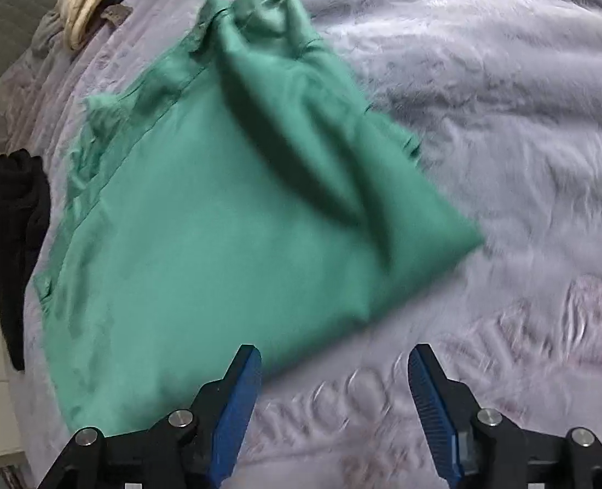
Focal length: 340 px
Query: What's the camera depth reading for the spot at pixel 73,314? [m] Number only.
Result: 0.337
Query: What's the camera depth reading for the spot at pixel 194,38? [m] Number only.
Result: 0.239
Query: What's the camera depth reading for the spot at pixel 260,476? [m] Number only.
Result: 0.188
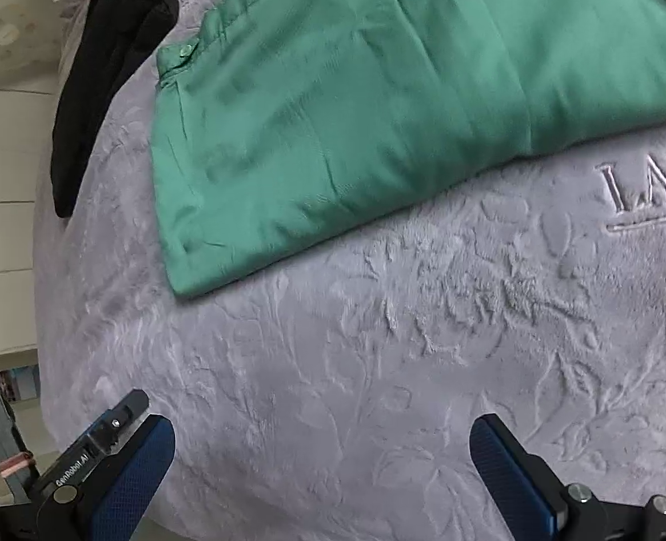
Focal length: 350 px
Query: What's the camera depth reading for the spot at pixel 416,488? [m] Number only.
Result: 0.175
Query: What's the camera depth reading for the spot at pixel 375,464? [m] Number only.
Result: 0.191
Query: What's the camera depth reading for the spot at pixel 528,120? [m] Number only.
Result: 0.137
